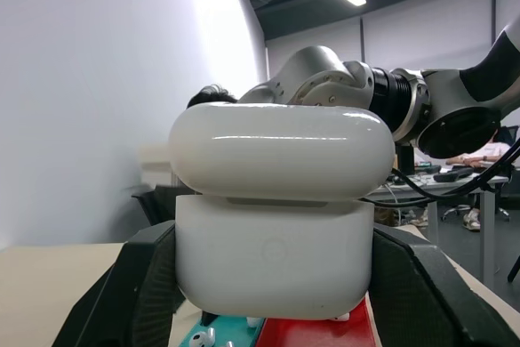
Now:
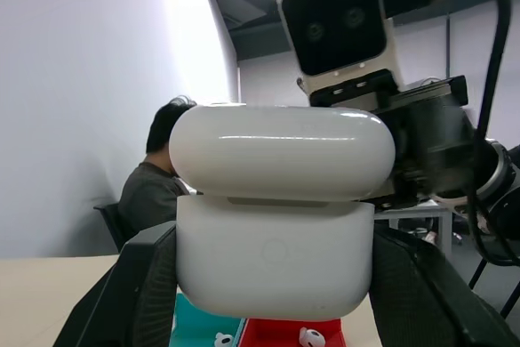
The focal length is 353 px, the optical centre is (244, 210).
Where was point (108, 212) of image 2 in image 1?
[145, 199]
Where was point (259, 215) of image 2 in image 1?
moved
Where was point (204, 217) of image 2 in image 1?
moved
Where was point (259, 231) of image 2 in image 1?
moved
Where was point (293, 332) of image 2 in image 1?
hidden
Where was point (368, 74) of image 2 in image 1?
moved
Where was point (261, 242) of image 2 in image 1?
moved
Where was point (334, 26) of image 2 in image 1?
moved
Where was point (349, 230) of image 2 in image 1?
moved
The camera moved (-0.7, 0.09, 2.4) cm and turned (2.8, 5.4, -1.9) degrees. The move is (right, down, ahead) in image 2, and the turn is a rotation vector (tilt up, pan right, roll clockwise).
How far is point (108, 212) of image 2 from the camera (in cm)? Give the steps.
Match in image 1: (145, 199)
Lens distortion: small
Corrected for the turn = (145, 199) rotated by (-2.8, -5.4, 1.9) degrees = (108, 212)
Disparity in x = 108 - 108 = 0 px, too small to triangulate
Depth by eye ≈ 108.3 cm
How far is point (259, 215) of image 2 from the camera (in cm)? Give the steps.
Match in image 1: it moved, so can't triangulate
Depth by eye ≈ 8.6 cm
